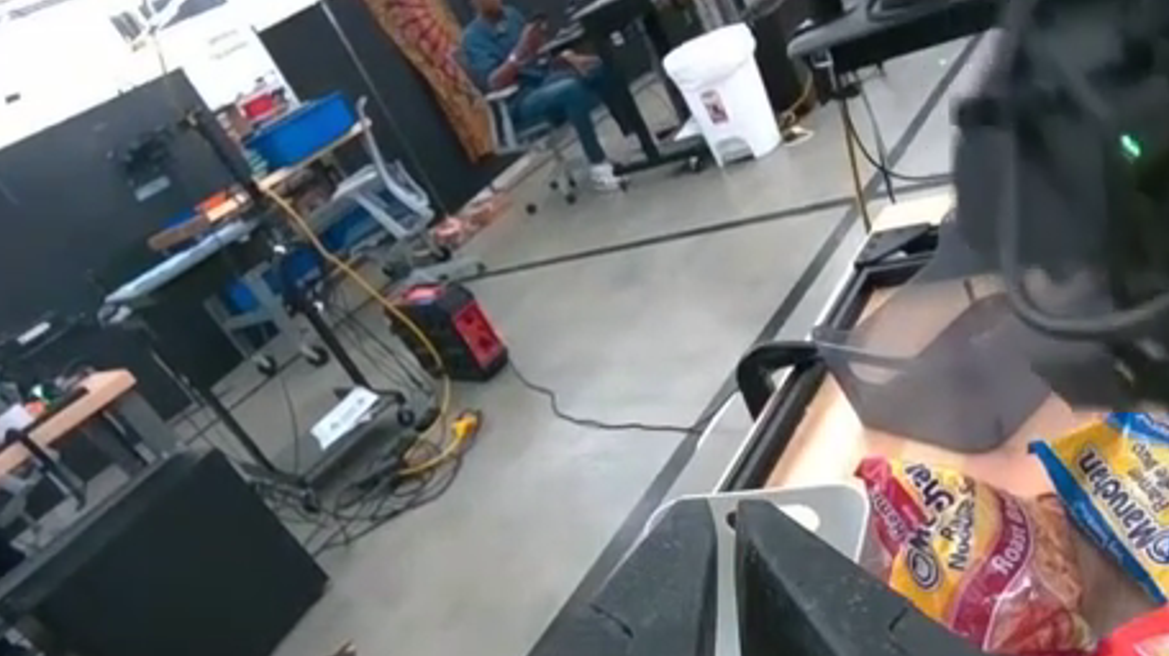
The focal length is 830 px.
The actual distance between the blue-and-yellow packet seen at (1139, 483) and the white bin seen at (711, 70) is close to 4426 millimetres.
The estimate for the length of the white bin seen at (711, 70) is 717 millimetres.
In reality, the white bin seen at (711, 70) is 415 millimetres wide.
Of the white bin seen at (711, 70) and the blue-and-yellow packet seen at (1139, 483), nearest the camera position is the blue-and-yellow packet.
